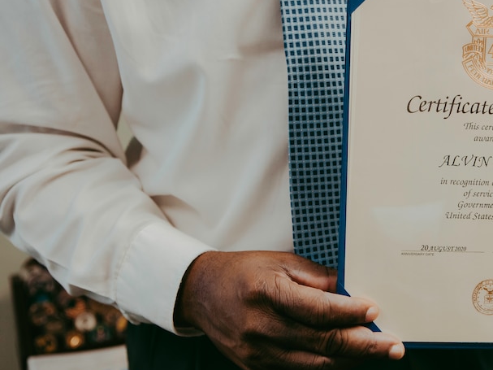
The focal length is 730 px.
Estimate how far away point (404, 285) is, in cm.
55.2
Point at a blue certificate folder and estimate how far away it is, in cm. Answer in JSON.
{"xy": [487, 108], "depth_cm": 55.2}
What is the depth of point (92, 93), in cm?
69.1
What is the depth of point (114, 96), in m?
0.723
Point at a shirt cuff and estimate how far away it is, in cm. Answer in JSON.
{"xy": [156, 275], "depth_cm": 62.0}
